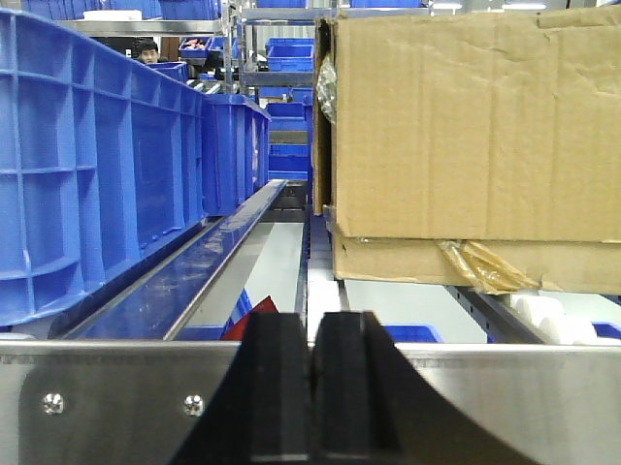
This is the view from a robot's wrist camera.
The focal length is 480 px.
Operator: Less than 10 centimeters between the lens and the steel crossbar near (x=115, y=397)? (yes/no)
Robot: No.
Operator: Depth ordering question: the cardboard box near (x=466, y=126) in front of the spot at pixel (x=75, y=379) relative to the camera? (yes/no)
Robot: No.
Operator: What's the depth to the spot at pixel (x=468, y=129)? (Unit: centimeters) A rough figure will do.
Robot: 33 centimeters.
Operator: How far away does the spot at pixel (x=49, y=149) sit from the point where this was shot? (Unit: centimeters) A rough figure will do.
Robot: 27 centimeters.
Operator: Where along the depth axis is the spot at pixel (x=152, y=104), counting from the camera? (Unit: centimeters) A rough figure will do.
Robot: 42 centimeters.
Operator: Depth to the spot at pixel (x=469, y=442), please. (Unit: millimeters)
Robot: 68 millimeters.
